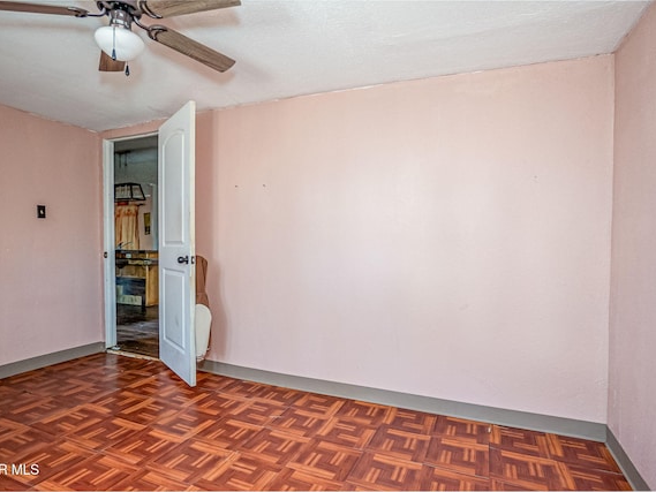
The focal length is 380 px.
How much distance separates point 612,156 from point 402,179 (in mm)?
1153

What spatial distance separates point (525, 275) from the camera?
2.25 metres

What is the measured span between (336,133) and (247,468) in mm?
2130

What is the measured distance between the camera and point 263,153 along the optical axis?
2956 millimetres

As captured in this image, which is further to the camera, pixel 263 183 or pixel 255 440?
pixel 263 183

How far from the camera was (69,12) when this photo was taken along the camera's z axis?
4.87 ft

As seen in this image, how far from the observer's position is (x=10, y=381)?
9.72 feet

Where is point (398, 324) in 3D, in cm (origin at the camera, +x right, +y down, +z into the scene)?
(47, 53, 254)

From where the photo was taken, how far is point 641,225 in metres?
1.71

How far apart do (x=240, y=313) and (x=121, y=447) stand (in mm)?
1234

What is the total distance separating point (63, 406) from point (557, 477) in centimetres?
294

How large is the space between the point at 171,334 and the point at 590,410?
2.92 meters

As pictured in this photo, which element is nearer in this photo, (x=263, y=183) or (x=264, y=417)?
(x=264, y=417)

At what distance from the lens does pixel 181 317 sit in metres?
2.85

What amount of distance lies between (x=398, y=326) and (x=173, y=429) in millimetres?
1513

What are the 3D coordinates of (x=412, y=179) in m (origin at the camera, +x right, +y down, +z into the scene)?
(0.56, -0.44, 2.50)

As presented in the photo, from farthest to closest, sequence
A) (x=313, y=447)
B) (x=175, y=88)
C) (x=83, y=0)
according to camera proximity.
1. (x=175, y=88)
2. (x=313, y=447)
3. (x=83, y=0)

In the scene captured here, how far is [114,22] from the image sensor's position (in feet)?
5.11

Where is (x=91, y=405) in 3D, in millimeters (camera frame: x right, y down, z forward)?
(-1596, 1074, 2546)

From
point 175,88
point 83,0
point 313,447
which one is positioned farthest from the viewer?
point 175,88

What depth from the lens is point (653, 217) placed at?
1602mm

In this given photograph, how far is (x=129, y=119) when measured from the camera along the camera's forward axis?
3427 mm
